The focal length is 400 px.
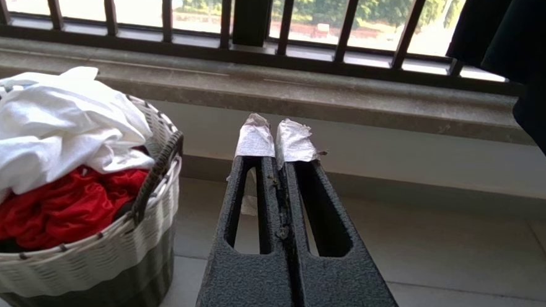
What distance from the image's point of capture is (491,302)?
2.913 feet

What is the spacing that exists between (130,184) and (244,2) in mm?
491

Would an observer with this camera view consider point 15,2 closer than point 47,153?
No

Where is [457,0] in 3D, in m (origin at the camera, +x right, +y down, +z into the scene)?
(0.377, -0.316, 0.860)

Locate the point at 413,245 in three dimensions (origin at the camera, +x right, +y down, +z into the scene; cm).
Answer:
(32.3, 21.2, 97.2)

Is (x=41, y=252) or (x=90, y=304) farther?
(x=90, y=304)

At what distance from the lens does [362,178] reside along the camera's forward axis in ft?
3.339

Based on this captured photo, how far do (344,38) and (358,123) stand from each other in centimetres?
18.4

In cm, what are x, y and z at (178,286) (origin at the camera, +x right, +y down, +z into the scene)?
(-19.2, 27.0, 81.3)

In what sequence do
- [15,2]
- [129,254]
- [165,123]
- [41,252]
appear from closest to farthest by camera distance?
[41,252], [129,254], [165,123], [15,2]

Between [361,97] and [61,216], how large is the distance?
65.5 cm

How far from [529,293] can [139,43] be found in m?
1.013

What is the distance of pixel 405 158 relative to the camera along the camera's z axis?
3.198 feet

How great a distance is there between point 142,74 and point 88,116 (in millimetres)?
387

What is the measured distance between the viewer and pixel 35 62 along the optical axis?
870 millimetres

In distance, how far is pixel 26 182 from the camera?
464 millimetres

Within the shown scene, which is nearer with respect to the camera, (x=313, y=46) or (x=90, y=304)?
(x=90, y=304)

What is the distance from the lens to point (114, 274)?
550 mm

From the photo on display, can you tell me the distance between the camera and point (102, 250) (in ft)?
1.605

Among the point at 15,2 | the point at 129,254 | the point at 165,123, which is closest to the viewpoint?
the point at 129,254

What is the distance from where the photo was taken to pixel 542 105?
433mm

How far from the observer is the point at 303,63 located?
90.6 centimetres

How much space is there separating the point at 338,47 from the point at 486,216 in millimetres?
585
